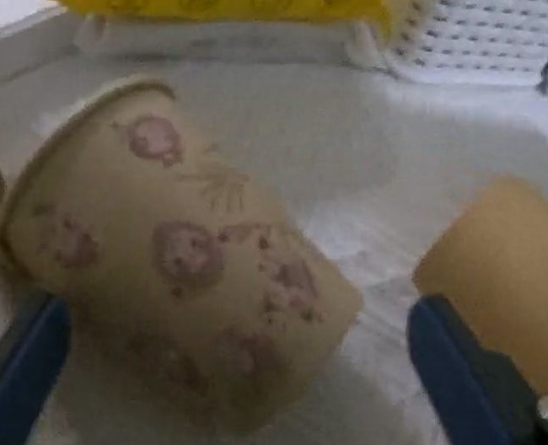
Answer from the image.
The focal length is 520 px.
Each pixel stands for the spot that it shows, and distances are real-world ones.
Straight-line distance, the spot at pixel (382, 132) to the spot at pixel (385, 163)?
roughly 1.7 centimeters

Straight-line distance, the spot at pixel (487, 54) to the spot at pixel (53, 232)?
roughly 20.7 centimeters

Straight-line distance, the spot at pixel (322, 328) to the spot at pixel (68, 218)?
roughly 6.3 centimeters

please estimate depth for the spot at pixel (61, 56)
Depth: 20.9 centimeters.

